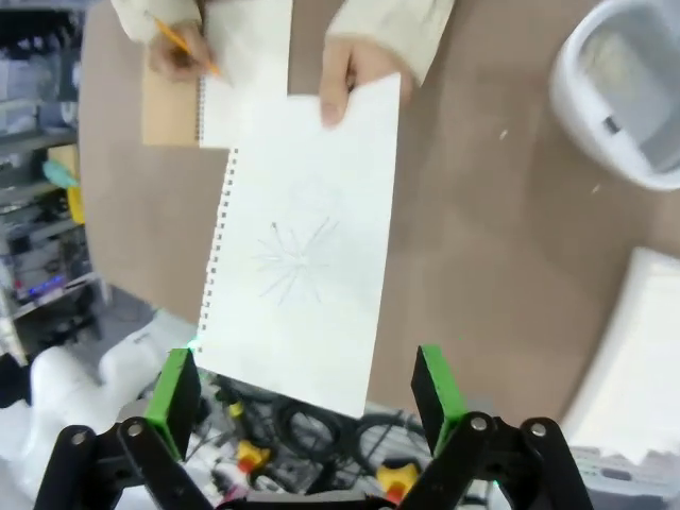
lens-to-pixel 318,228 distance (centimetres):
24.4
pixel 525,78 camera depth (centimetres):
31.3
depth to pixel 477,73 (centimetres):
33.2
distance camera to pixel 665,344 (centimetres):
29.8
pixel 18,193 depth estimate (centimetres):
159.1
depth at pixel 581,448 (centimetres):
38.4
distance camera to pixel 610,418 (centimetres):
35.2
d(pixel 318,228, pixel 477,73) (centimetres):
23.8
